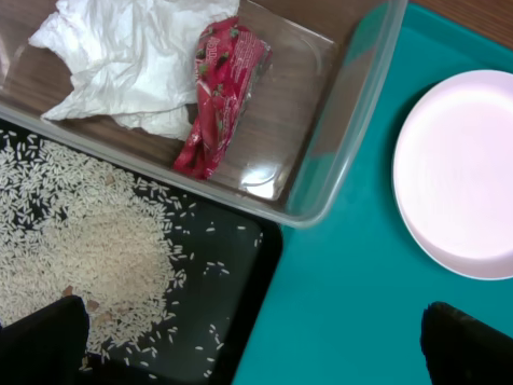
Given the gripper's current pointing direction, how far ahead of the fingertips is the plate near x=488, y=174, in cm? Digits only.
23.1
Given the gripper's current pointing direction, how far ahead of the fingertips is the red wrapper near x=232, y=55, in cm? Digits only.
20.8
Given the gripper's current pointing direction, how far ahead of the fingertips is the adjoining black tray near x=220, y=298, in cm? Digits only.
15.8
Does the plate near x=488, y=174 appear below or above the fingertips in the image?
above
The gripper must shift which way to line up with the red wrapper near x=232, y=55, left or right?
left
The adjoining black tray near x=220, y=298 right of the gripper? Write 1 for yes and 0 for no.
0
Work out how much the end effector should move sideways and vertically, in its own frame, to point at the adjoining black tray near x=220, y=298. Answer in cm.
3.1 left, then 14.1 down
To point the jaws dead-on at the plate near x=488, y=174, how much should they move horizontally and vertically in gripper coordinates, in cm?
21.9 right, then 5.7 down
